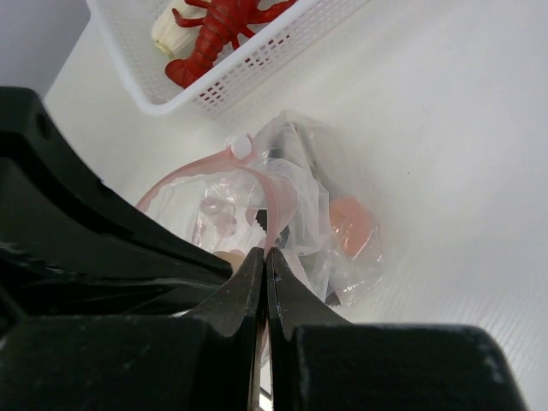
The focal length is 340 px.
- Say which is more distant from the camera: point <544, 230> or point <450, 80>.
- point <450, 80>
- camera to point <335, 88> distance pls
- 40.5 cm
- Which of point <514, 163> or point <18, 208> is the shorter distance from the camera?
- point <18, 208>
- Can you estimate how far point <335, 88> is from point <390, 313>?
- 26.4 cm
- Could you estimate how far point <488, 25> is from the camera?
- 36.0 cm
